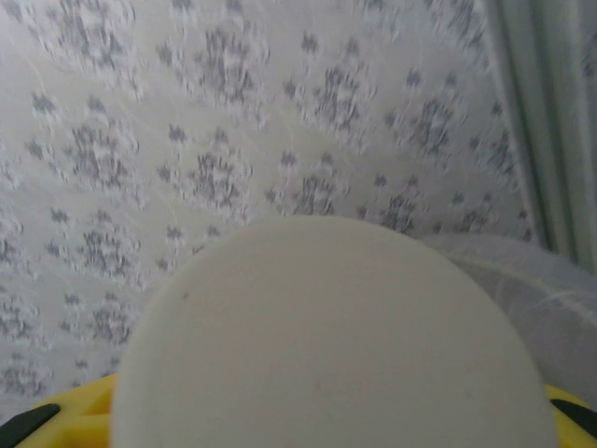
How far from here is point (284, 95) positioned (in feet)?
0.886

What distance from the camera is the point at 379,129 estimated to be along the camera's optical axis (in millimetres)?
298

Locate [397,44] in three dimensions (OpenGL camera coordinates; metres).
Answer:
(0.072, 0.133, -0.267)

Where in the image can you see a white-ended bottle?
(326,336)

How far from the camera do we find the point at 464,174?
33.7 cm

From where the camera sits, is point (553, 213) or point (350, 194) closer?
point (350, 194)

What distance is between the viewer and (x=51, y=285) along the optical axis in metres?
0.314

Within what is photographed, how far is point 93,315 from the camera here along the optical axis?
0.339 meters

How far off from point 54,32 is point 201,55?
8.8 cm

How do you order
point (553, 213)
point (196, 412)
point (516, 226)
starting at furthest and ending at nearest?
point (516, 226) > point (553, 213) > point (196, 412)

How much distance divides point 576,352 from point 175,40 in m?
0.292

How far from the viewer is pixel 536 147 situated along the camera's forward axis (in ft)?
1.027

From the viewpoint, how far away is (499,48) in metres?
0.275

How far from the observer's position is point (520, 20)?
0.820ft

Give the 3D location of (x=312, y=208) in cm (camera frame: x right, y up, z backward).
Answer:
(1.1, 1.4, -32.5)

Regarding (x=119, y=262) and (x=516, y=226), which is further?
(x=516, y=226)

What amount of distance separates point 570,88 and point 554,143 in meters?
0.050

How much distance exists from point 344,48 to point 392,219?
161 mm
